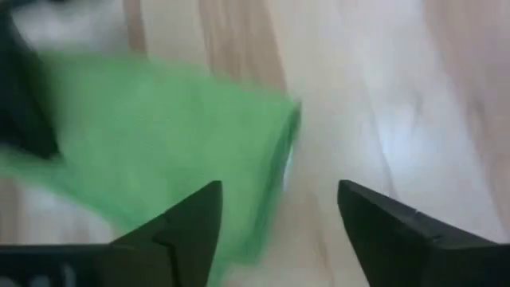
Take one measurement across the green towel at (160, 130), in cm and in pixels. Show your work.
Actual size ≈ 11.6 cm
Edge pixels: (119, 227), (187, 68)
Size in the image = √((187 - 119)² + (227 - 68)²) = 173 px
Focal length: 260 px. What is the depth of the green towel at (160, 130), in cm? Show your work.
Depth = focal length · actual size / size in the image = 260 · 11.6 / 173 = 17.4 cm
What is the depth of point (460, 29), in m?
0.15
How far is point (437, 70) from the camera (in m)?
0.14
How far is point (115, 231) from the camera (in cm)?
17.2
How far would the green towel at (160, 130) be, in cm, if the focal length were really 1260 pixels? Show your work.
Depth = focal length · actual size / size in the image = 1260 · 11.6 / 173 = 84.5 cm
